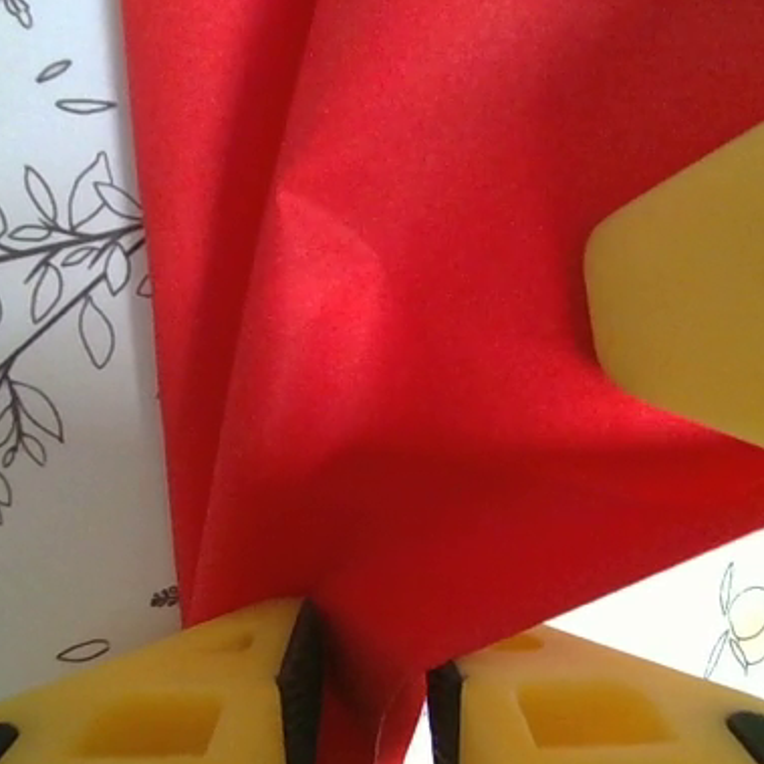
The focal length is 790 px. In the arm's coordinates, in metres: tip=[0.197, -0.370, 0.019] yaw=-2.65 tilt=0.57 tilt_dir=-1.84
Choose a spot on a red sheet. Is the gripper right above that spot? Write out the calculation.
Red sheet: pixel (470, 267)
Going straight down, the gripper lands at: (370, 635)
Gap right in the image ≈ 0.008 m
Gap up in the image ≈ 0.043 m
Image right, in the arm's axes = (cos(yaw), sin(yaw)) = (cos(-2.65), sin(-2.65)) = (-0.882, -0.472)
Image up, in the arm's axes = (-sin(yaw), cos(yaw)) = (0.472, -0.882)
Move = gap right × image right + gap up × image up = 0.008 × (-0.882, -0.472) + 0.043 × (0.472, -0.882) = (0.013, -0.042) m
Target = tip + move = (0.197, -0.370) + (0.013, -0.042) = (0.210, -0.412) m
Length of the move = √(0.013² + (-0.042)²) = 0.044 m
Lined up (within 0.02 m)? 0.044 ≥ 0.02, so no
